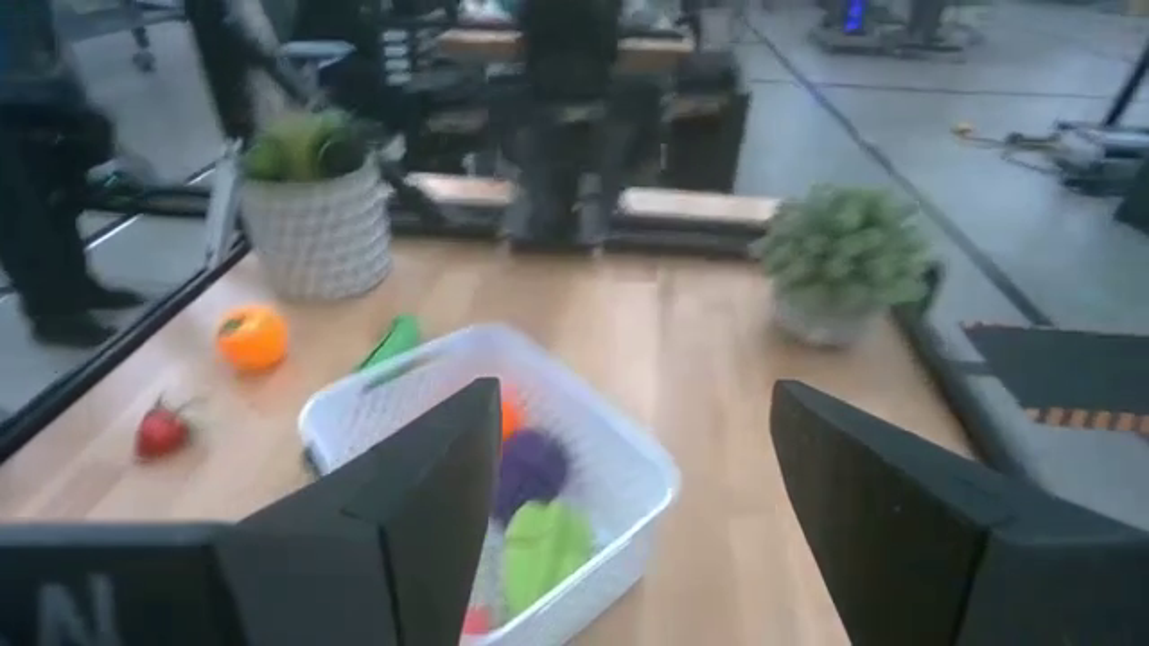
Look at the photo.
Prompt: What's the potted plant at <839, 252>'s width? Tell me briefly.
Response: roughly 12.5 cm

Prompt: Who's closer to the camera, the potted plant at <839, 252> or the red fruit at <162, 433>? Tell me briefly.
Response: The red fruit.

